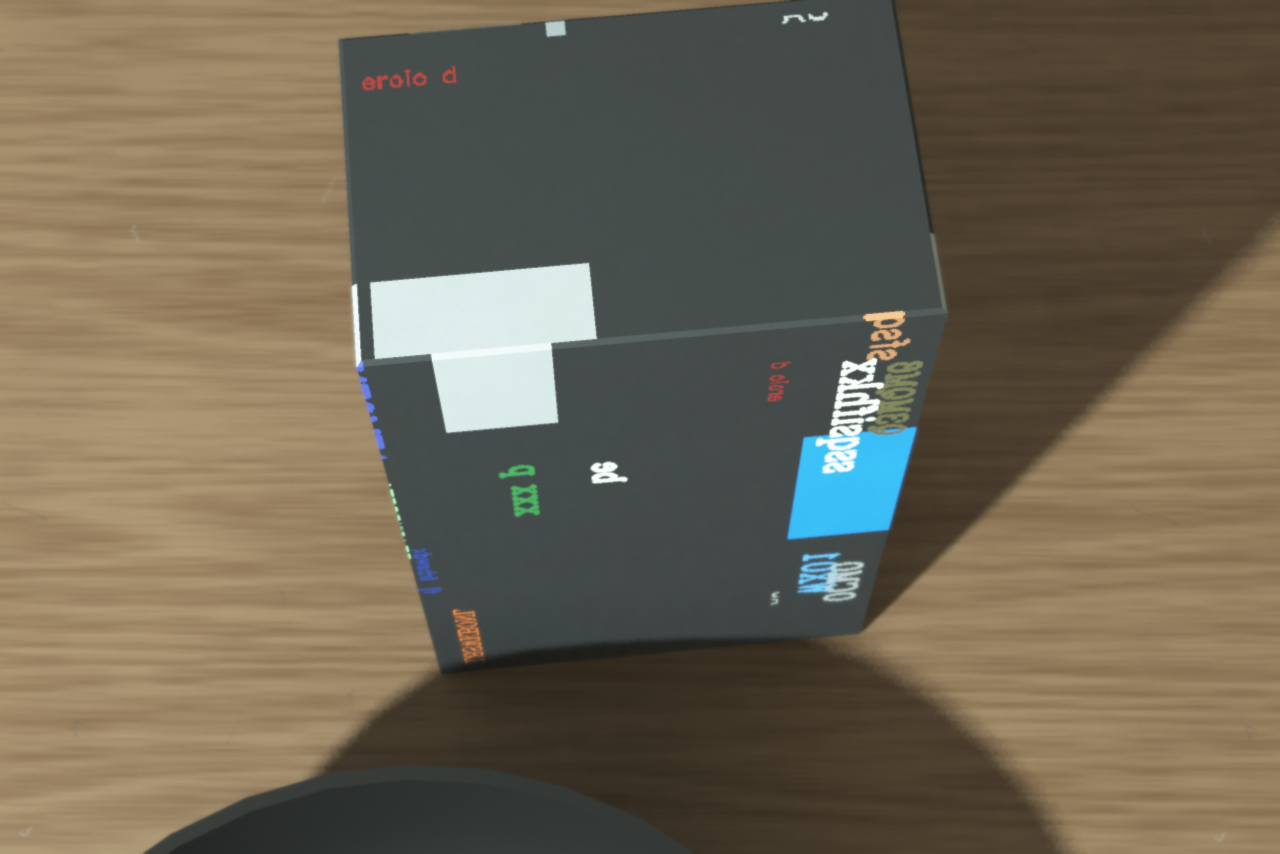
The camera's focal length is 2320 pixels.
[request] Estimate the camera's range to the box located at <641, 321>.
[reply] That's 370 millimeters.
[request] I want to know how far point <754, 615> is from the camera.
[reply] Somewhere near 503 millimeters.
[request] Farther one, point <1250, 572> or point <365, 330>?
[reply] Point <1250, 572>, it's more distant.
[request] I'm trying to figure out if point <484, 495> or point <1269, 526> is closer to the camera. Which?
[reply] Pretty sure it's point <484, 495>.
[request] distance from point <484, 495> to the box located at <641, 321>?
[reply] Roughly 67 millimeters.
